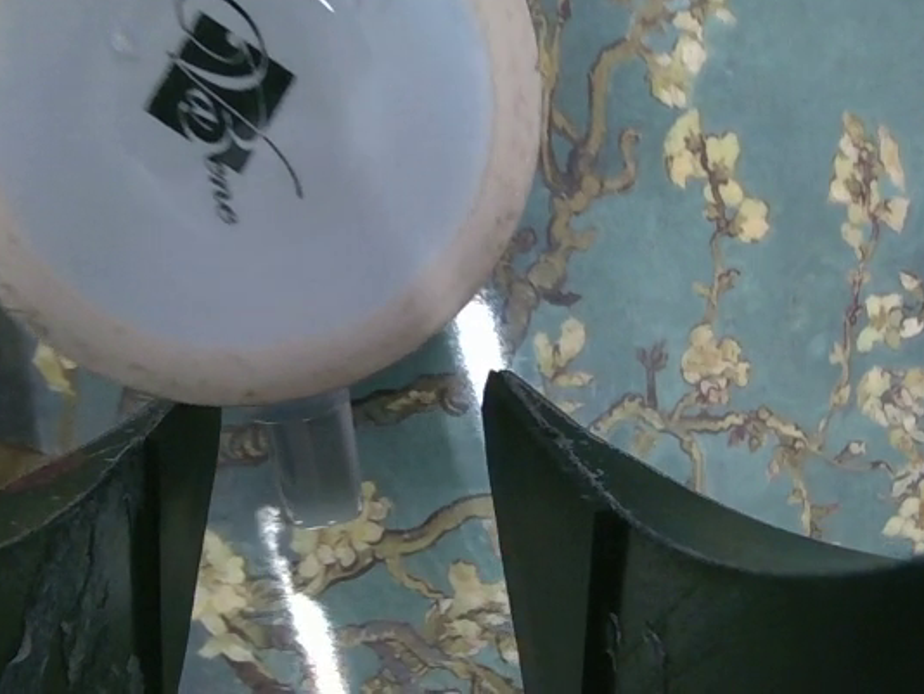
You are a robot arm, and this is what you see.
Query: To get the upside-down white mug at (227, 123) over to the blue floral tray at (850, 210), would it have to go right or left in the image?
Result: Right.
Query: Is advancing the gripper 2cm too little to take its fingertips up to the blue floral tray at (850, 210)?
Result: Yes.
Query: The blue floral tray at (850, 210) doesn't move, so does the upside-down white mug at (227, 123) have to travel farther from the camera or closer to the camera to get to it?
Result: Farther.
